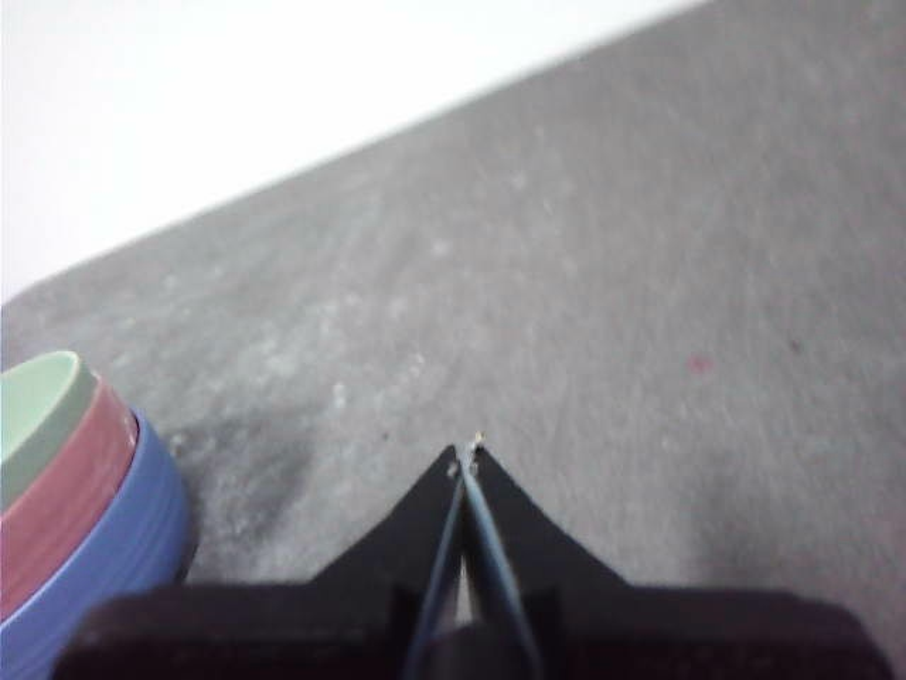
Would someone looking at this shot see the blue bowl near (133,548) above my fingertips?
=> No.
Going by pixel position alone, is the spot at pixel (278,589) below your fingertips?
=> Yes.
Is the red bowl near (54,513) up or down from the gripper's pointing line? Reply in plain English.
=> In the gripper's own frame, the vertical direction toward the red bowl near (54,513) is down.
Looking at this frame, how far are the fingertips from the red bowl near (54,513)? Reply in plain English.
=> The red bowl near (54,513) is located 19.0 cm from the end effector's fingertips.
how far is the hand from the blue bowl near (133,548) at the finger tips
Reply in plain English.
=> From the fingertips, the distance to the blue bowl near (133,548) comes to 19.9 cm.
